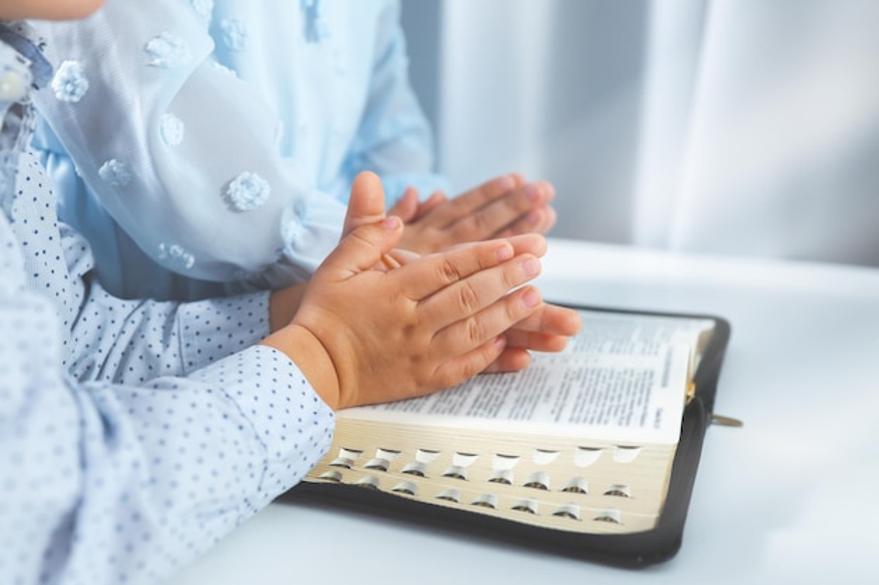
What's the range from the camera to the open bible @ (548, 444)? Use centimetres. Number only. 64.6
